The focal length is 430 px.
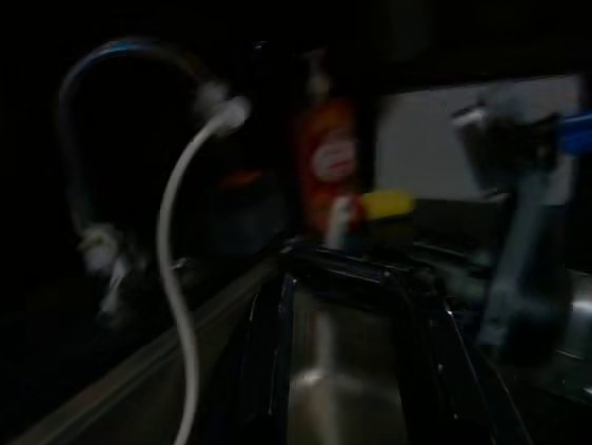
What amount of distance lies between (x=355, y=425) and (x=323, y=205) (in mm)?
320

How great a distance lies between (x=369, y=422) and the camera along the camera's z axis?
57.5cm

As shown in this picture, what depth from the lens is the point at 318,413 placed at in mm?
604

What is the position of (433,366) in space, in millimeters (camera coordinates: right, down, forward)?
(24, 25, 74)

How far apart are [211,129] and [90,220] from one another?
0.527 ft

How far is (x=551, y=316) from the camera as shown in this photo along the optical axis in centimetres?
16.6

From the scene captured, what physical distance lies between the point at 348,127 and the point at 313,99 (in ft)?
0.221

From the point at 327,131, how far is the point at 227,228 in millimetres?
209

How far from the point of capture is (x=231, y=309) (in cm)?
55.4

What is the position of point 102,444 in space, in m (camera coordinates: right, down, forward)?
(-0.188, 0.216, 0.409)

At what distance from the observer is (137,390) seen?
17.29 inches

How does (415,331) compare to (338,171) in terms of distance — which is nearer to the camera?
(415,331)

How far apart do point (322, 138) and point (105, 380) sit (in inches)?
16.75

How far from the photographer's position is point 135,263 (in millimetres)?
440

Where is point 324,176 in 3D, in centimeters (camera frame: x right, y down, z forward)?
(4.5, -7.0, 65.1)

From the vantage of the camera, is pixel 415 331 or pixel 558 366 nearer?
pixel 415 331

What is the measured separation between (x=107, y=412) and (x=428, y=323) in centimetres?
42.7

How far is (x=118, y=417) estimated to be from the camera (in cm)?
42.2

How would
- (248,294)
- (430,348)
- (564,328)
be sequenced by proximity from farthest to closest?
(248,294)
(564,328)
(430,348)

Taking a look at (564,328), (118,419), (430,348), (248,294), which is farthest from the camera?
(248,294)

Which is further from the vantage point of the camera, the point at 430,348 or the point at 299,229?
the point at 299,229

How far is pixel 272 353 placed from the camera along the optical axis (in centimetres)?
7.8

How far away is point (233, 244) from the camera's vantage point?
2.102ft
